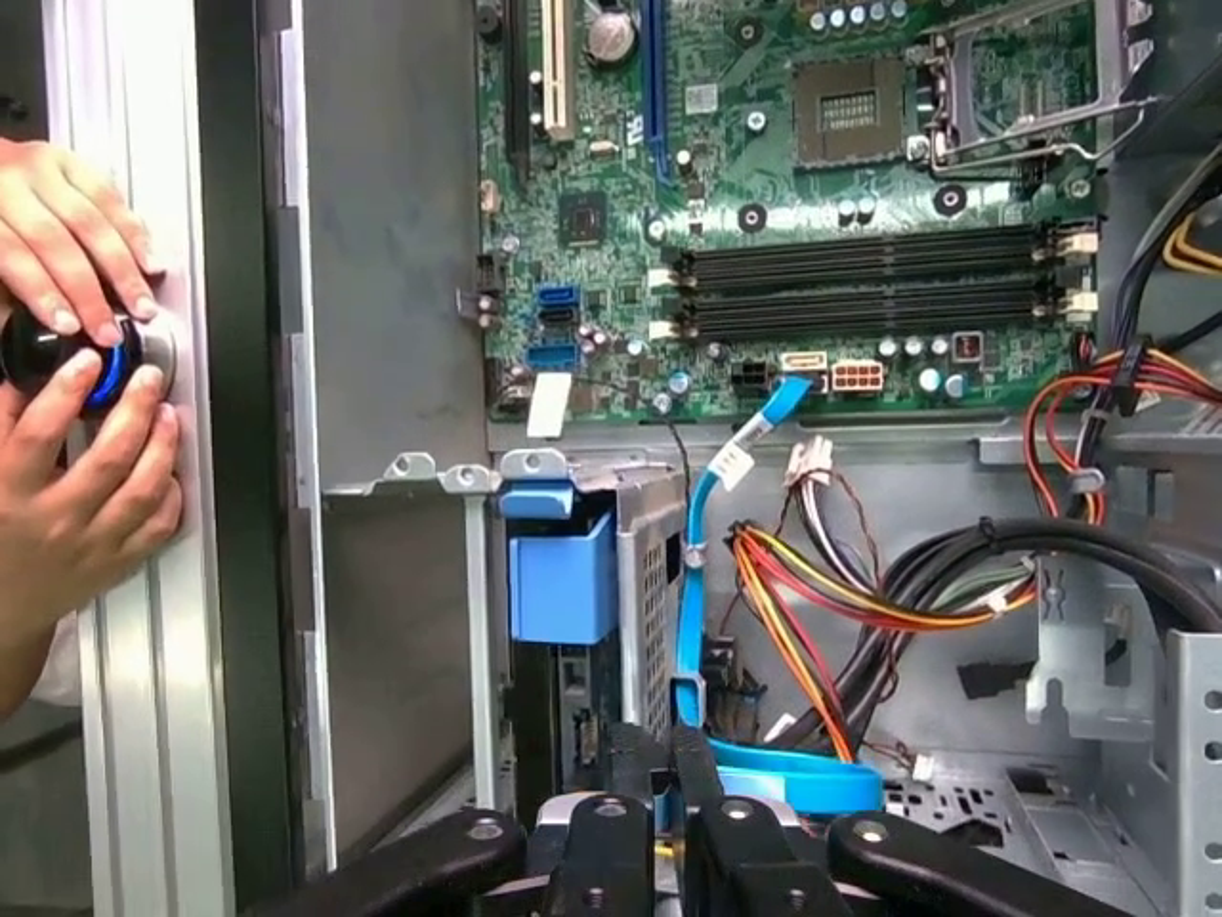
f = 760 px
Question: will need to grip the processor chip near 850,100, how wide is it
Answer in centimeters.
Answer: The processor chip near 850,100 is roughly 4.1 centimeters across.

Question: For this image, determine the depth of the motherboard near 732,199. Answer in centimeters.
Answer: The z-distance from the camera to the motherboard near 732,199 is 30.9 centimeters.

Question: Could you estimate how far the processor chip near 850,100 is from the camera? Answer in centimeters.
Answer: The camera is separated from the processor chip near 850,100 by 29.5 centimeters.

